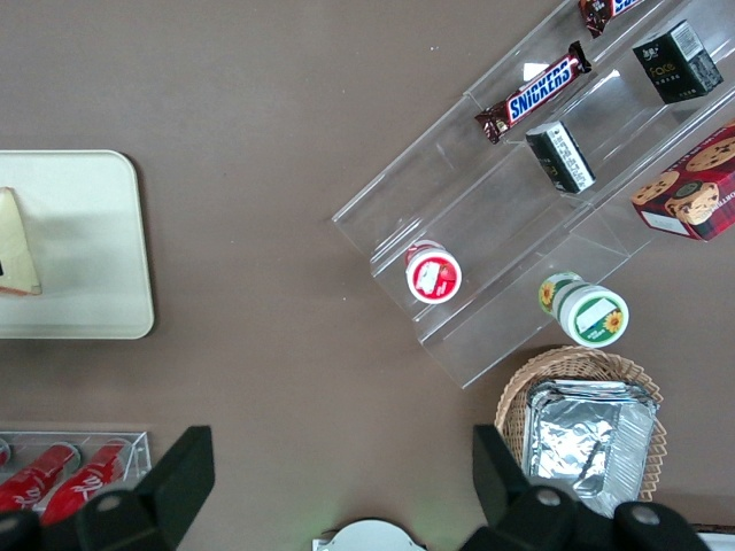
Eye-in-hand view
Estimate the true distance between pixel (441, 308) and pixel (312, 375). Tell me briefly. Answer: Approximately 20.9 centimeters.
Estimate the true distance between pixel (301, 247) and pixel (403, 35). Tell me briefly. Answer: Approximately 28.4 centimeters.
Estimate the true distance between pixel (462, 129) and pixel (481, 144). Tell me briefly. Answer: Approximately 3.0 centimeters.
Which one is farther, camera-wise: pixel (462, 129) or pixel (312, 375)? Tell me briefly. Answer: Pixel (312, 375) sits farther back.
